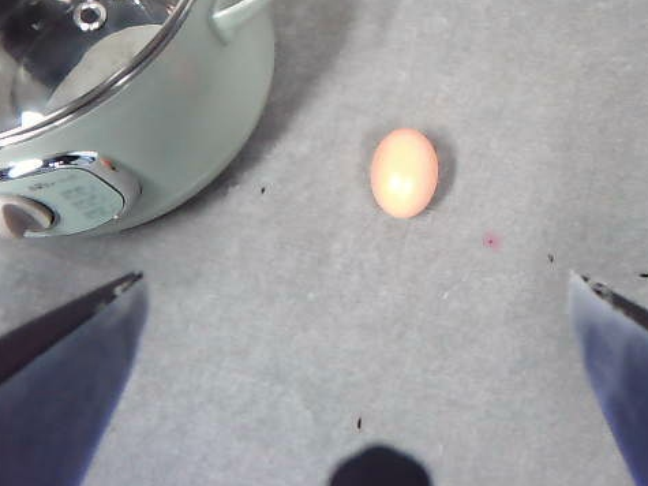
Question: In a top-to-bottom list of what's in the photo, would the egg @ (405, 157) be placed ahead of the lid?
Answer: No.

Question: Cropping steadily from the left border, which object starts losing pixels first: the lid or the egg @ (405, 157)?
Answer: The lid.

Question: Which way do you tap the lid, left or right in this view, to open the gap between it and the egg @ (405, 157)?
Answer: Left.

